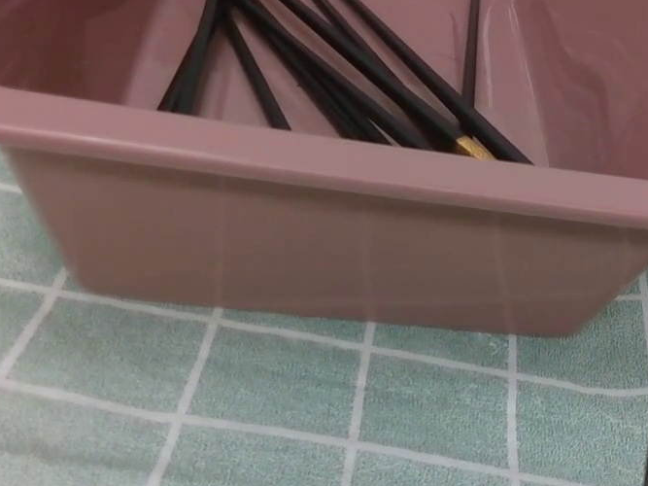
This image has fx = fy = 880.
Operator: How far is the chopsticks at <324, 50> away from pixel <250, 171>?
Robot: 0.205 meters
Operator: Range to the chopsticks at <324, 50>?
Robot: 0.397 meters
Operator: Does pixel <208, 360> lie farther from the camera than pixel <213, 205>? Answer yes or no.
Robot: yes
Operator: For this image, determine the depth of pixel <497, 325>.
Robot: 0.280 meters
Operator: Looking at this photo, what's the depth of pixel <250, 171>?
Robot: 0.204 meters
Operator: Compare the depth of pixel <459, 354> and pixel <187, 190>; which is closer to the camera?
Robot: pixel <187, 190>
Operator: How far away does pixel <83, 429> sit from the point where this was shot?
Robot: 0.247 meters
